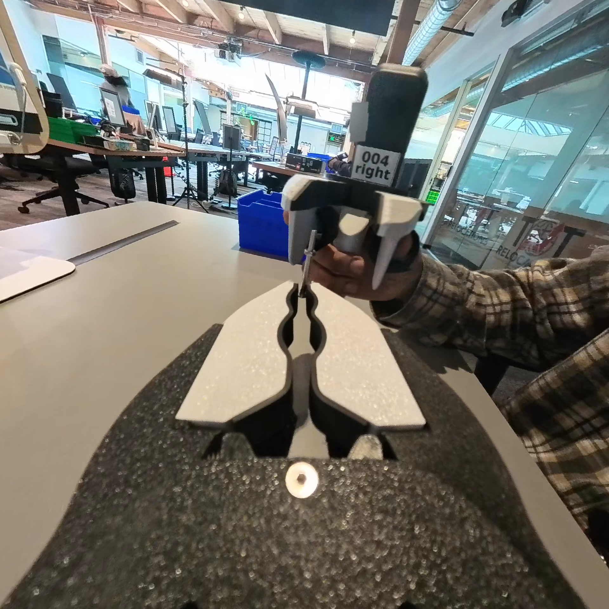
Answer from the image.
<question>how far away is the checked shirt sleeve at (514, 316) from the table at (138, 296)
Tell me briefly.</question>
<answer>Straight line: 50.2cm.</answer>
<question>The checked shirt sleeve at (514, 316): less than 70cm from camera? (yes/no)</question>
<answer>yes</answer>
<question>In terms of distance from the camera, does the point at (256, 3) exceed the point at (434, 306)? (yes/no)</question>
<answer>yes</answer>
